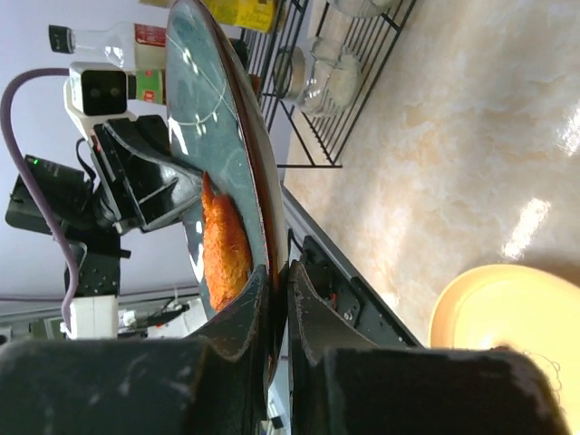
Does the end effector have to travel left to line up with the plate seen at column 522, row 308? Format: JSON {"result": false}
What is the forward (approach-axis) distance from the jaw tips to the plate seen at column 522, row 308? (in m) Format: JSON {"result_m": 0.057}
